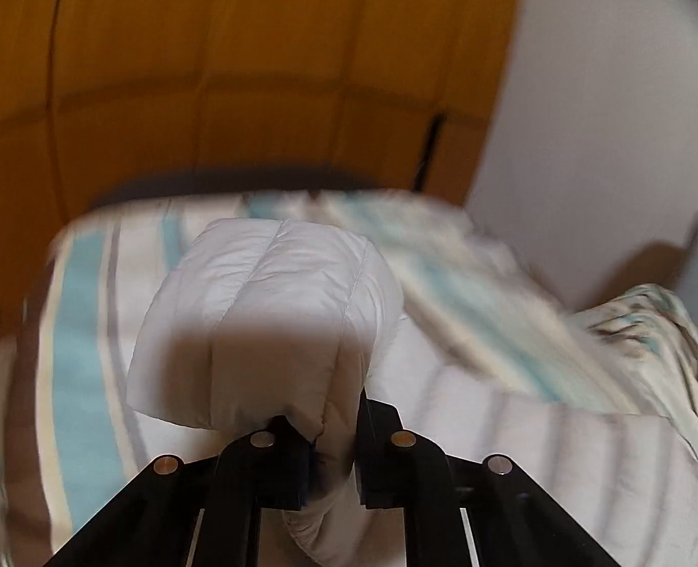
[INFO] farther target (the spot at 482,141, the spot at 74,398): the spot at 482,141
[INFO] sensor-to-spot at 206,122 distance: 63.2 centimetres
[INFO] the spot at 471,192 depth value: 136.9 centimetres
[INFO] the spot at 460,199 depth from viewpoint: 135.2 centimetres
[INFO] the spot at 238,465 depth (from camera): 6.3 centimetres
[INFO] lens-to-spot at 130,318 distance: 19.9 centimetres
[INFO] estimated 3D distance, the spot at 238,465 to the spot at 471,192: 151.5 centimetres
